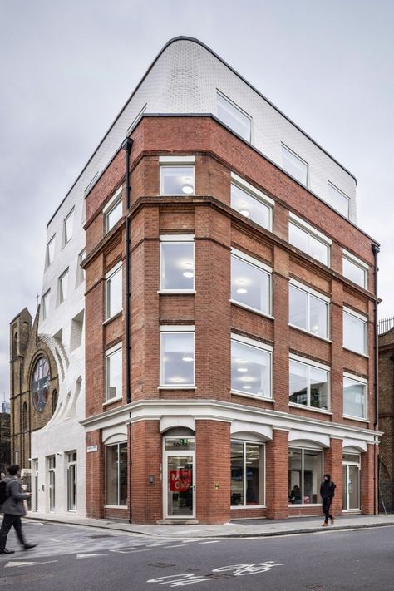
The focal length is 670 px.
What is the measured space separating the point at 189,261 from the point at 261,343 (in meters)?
4.18

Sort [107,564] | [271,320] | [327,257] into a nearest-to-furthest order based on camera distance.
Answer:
[107,564] → [271,320] → [327,257]

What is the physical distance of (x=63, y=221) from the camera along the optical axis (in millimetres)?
35031

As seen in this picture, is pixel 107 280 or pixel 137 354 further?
pixel 107 280

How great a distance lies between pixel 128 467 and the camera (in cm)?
2123

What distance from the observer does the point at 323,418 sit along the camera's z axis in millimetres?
26641

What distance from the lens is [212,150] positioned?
21828mm

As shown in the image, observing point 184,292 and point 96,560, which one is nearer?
point 96,560

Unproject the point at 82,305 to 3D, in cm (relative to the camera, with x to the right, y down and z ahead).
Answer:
(-500, 44, 2912)

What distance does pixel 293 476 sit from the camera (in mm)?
24297

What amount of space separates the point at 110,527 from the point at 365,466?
14.1 metres

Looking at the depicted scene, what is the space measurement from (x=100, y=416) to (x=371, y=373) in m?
13.3

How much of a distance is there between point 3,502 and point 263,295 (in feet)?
45.6

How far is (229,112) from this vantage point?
24.6m

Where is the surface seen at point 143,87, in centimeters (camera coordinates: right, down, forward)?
(-202, -783, 2509)

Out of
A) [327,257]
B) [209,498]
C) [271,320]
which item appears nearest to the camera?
[209,498]

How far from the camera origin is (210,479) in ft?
64.8

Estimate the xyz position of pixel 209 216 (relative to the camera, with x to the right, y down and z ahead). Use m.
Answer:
(0.39, -2.53, 21.31)

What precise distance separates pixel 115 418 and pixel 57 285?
13.4 metres

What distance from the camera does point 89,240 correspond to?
27.5 m

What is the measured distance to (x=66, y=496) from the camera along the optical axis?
29031mm

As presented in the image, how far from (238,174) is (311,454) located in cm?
1115
